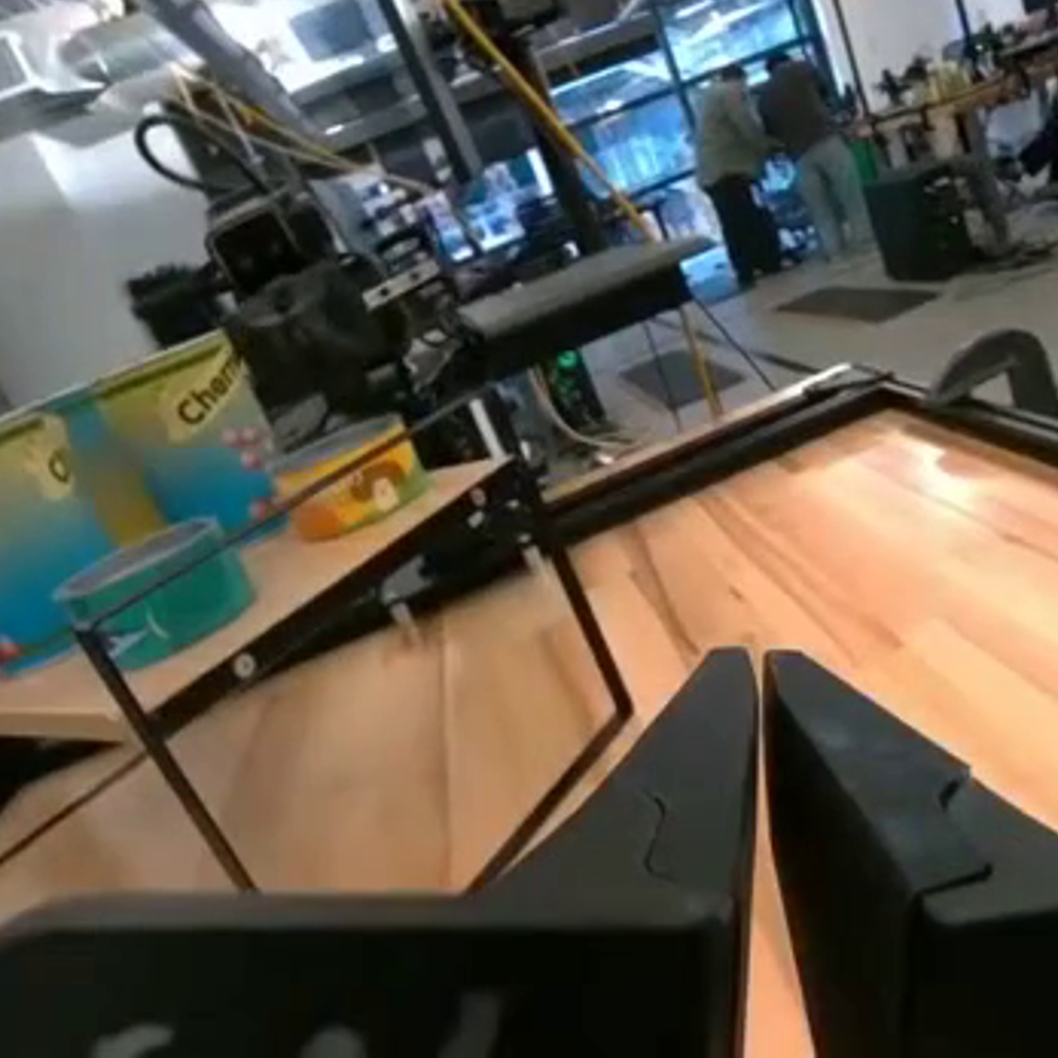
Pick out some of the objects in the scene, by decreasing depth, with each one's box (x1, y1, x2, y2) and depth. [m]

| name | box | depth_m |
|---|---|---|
| black floor mat | [777, 287, 936, 323] | 5.243 |
| black storage bin | [866, 162, 976, 284] | 5.165 |
| teal plastic cup | [55, 518, 256, 671] | 0.362 |

